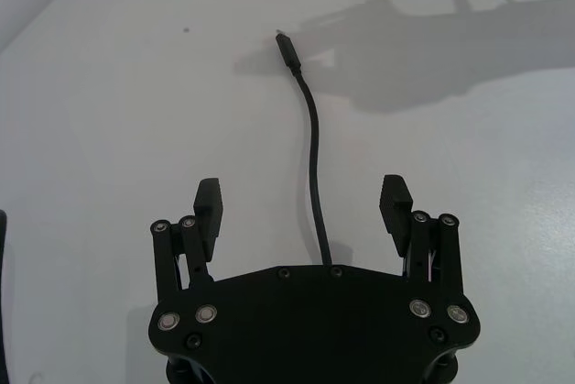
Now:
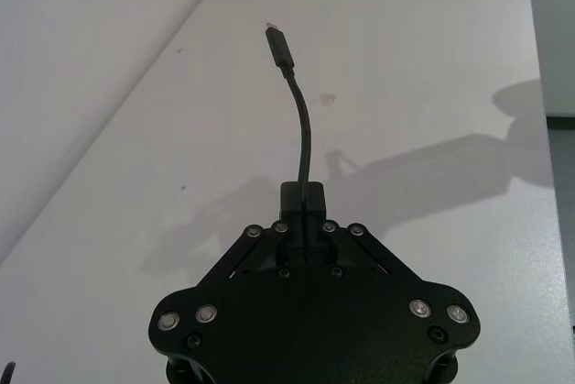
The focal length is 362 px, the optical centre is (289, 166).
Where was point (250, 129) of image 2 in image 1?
out of view
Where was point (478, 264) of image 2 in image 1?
[548, 153]
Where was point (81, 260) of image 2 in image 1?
[67, 92]
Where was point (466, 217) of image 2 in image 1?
[542, 100]
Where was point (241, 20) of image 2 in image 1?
out of view
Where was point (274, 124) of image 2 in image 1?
out of view
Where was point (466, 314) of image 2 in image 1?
on the gripper
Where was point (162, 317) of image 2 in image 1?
on the gripper
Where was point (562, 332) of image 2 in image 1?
out of view
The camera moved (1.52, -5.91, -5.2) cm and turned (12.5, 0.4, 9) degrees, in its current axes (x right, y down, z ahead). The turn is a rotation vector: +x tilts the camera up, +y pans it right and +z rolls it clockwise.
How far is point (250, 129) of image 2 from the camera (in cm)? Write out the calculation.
In image 1: out of view, so can't triangulate
Estimated depth ≈ 41.6 cm
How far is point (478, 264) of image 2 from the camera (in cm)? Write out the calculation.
In image 1: (548, 153)
Lens distortion: small
With the camera's turn undone = (548, 153) rotated by (-12.5, -0.4, -9) degrees = (546, 192)
Shift in y = 192 − 264 = -72 px
Pixels from centre = 192 − 166 = 26 px
Depth = (focal length × move down − pixels from centre × move ahead) ÷ shift = (362 × (-5.91) − 26 × (-5.2)) ÷ (-72) = (-2139.42 − (-135.2)) ÷ (-72) = -2004.22 ÷ (-72) = 27.8 cm
